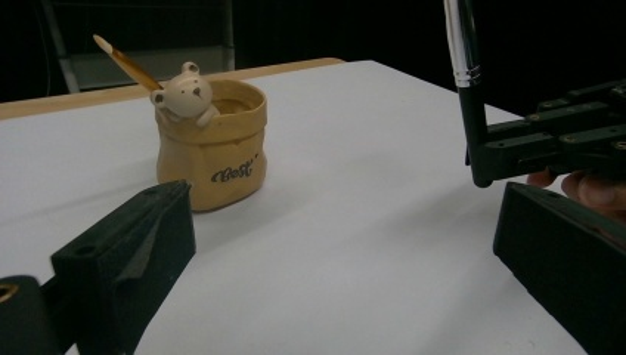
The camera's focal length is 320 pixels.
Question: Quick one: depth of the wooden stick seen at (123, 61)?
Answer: 0.165 m

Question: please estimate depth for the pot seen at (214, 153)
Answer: 0.215 m

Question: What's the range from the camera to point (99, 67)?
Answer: 1.442 m

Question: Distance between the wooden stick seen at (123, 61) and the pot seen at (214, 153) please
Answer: 0.074 m

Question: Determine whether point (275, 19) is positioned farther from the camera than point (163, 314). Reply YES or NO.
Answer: YES

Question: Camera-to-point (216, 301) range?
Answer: 0.184 m

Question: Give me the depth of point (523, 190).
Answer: 0.085 m

